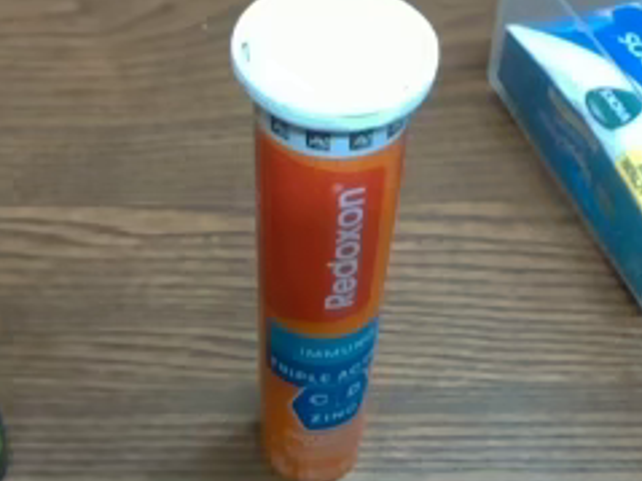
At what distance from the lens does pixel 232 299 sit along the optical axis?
0.275 metres

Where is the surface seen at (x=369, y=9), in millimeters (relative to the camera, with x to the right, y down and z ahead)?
(8, -38, 143)

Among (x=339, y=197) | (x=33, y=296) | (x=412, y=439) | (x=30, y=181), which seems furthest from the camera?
(x=30, y=181)

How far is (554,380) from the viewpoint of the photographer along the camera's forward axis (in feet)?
0.853

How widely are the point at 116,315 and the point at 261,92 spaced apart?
6.07 inches

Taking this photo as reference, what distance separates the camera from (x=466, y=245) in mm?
293

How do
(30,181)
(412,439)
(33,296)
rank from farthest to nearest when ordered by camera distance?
1. (30,181)
2. (33,296)
3. (412,439)

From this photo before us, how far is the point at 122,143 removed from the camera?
0.319 m

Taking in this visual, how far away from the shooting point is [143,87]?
341 millimetres

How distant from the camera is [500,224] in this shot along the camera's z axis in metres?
0.300

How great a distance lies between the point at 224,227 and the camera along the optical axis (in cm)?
29.5

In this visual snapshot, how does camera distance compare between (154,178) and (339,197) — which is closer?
(339,197)

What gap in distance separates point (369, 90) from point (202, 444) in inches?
5.60

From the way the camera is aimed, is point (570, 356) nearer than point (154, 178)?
Yes

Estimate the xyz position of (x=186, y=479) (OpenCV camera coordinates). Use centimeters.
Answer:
(-3.5, 6.3, 23.6)

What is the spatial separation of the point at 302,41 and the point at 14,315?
168mm

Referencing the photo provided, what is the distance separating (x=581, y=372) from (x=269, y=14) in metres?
0.167

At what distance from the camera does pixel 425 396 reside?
25.5cm

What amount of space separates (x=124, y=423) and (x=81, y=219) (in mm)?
79

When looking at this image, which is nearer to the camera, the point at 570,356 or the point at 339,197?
the point at 339,197

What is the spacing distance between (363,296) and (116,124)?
184 mm

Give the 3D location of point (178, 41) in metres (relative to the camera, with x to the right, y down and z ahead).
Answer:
(-0.059, -0.082, 0.360)

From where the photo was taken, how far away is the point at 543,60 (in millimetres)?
291
